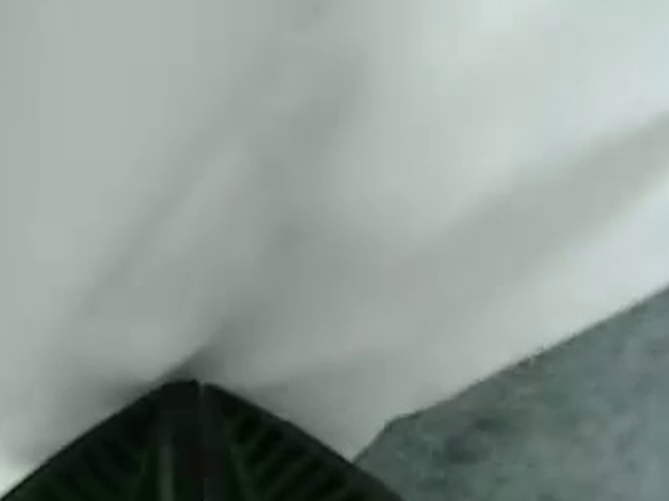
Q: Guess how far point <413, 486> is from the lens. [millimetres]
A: 164
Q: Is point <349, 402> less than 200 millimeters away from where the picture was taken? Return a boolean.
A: true
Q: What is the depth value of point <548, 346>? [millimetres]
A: 142
